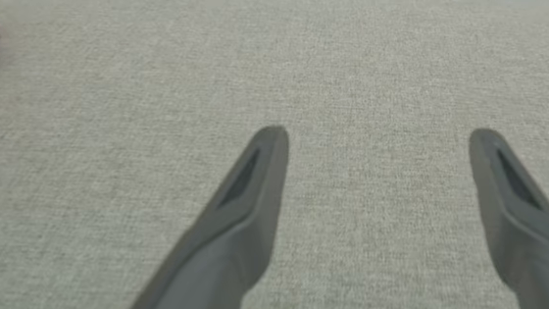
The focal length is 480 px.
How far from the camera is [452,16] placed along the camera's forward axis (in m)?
0.316

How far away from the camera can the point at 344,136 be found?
0.223 metres

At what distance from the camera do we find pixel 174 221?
0.198 m

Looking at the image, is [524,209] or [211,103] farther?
[211,103]

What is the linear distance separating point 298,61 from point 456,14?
0.131 m

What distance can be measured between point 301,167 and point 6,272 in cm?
10.9

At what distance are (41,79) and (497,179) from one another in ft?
0.834

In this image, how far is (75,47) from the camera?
0.299 m

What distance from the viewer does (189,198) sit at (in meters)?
0.205

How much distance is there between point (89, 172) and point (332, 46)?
145 millimetres

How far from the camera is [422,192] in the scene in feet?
0.639

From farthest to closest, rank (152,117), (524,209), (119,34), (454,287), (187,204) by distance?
(119,34) > (152,117) > (187,204) > (454,287) > (524,209)

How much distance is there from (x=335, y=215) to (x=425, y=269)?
0.134 feet

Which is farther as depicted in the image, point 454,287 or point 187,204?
point 187,204

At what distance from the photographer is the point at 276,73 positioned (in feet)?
0.876

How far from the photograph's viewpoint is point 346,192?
199 millimetres

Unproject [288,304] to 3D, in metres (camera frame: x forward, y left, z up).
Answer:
(0.169, -0.005, -0.050)

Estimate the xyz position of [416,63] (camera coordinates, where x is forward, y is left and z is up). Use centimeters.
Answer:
(26.9, -8.2, 5.3)

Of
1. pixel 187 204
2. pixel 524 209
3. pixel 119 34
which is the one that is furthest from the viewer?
pixel 119 34

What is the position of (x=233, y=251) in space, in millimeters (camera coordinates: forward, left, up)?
(80, 6, -15)

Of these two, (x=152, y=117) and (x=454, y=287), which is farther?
(x=152, y=117)

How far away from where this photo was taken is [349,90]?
250mm

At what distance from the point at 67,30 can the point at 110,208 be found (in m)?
0.156
